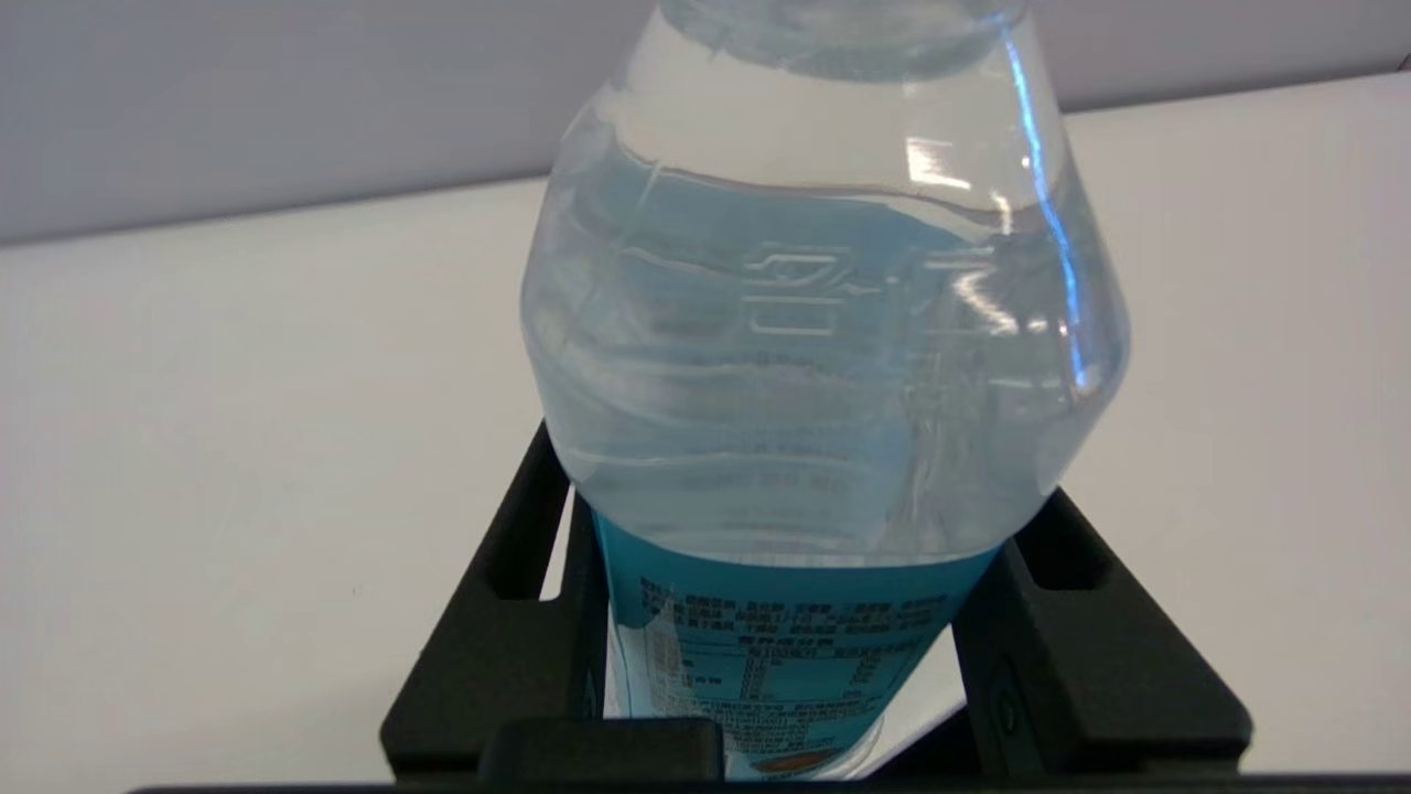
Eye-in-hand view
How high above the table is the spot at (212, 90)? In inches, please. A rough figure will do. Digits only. 2
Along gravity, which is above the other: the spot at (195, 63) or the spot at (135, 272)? spot at (195, 63)
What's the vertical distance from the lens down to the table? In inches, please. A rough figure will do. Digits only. 7
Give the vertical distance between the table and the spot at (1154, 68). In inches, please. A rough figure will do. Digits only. 1
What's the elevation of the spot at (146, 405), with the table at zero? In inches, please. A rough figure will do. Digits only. 0
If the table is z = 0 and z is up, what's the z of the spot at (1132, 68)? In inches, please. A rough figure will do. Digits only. 1
